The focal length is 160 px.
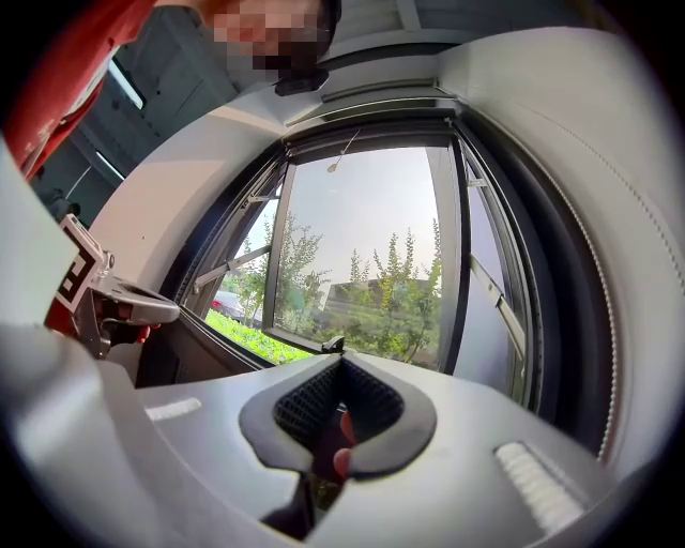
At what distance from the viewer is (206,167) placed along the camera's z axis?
34.5cm

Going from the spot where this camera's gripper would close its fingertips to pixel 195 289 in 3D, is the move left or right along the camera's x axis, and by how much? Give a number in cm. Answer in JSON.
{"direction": "left", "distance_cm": 39.9}

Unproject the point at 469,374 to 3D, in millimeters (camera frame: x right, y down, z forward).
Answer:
(330, 257, 315)

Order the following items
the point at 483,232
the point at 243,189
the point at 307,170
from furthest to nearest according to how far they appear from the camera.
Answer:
the point at 307,170
the point at 243,189
the point at 483,232

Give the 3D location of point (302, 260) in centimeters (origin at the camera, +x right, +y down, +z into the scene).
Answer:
(-14.8, -5.3, 60.6)

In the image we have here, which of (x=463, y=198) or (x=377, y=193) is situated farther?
(x=377, y=193)

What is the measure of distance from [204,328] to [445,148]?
33.29 inches

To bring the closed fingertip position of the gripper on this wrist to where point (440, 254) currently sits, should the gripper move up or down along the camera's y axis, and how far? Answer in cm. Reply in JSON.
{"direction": "up", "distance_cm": 11.3}

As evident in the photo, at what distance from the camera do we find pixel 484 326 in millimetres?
294

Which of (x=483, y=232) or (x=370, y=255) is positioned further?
(x=370, y=255)

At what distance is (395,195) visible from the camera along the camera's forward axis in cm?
49.2

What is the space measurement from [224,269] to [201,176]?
0.294 metres

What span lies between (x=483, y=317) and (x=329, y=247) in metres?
0.498

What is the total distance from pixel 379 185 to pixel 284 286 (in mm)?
521

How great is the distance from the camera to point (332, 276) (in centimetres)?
55.9

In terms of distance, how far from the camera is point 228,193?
0.428m

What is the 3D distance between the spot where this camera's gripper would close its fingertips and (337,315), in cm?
44.6

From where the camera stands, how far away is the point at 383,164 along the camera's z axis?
0.509 m

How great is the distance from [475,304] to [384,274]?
266 mm

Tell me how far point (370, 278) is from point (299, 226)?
35.1 centimetres

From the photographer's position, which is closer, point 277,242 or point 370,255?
point 370,255

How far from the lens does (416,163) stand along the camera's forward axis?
0.467 metres

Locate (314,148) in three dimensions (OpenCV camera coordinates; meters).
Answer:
(-0.113, -0.526, 0.571)

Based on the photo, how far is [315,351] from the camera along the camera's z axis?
0.521 meters

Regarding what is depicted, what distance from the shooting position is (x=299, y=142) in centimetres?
56.6

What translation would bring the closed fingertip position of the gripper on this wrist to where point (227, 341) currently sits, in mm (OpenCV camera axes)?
(-170, 52, 105)

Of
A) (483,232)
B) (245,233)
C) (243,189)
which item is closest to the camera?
(483,232)
